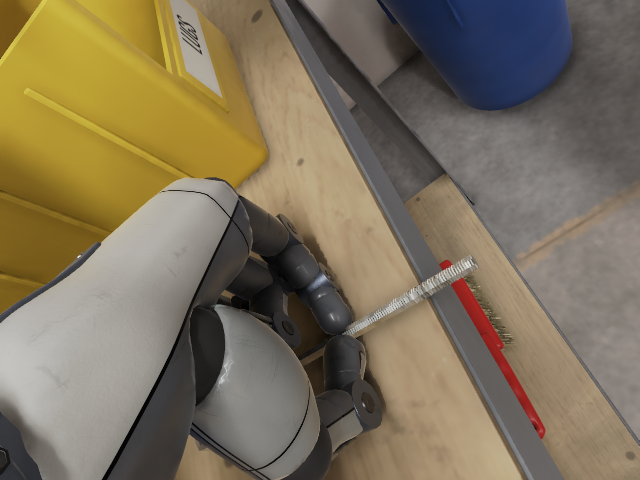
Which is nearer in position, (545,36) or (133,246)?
(133,246)

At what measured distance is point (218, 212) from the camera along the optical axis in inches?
4.87

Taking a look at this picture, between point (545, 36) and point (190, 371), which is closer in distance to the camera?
point (190, 371)

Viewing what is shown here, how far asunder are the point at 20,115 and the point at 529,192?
83.8 cm

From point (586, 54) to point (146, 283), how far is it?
3.364 feet

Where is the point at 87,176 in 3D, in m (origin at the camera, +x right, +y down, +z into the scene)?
(-0.116, -0.032, 0.225)

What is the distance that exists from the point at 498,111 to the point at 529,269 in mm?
354

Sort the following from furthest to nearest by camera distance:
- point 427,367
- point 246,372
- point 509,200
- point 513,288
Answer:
point 509,200 > point 513,288 > point 427,367 > point 246,372

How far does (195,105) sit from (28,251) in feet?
0.424

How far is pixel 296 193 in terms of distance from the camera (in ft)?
0.767

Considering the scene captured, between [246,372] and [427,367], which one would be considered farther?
[427,367]

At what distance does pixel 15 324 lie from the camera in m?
0.076

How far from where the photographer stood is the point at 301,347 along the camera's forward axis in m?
0.197

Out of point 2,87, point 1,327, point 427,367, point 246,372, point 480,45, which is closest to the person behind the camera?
point 1,327

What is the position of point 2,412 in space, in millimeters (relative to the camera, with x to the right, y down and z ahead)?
(-46, 25, 65)

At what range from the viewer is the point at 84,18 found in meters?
0.174

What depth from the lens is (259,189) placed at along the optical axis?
0.832ft

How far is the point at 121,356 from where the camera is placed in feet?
0.251

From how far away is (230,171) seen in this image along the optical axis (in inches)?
9.95

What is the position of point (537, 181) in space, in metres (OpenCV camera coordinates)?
(0.408, -0.110, 0.845)

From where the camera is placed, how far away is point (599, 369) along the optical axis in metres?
0.687

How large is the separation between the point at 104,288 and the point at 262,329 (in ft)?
0.118

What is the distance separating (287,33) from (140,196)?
14.7 centimetres
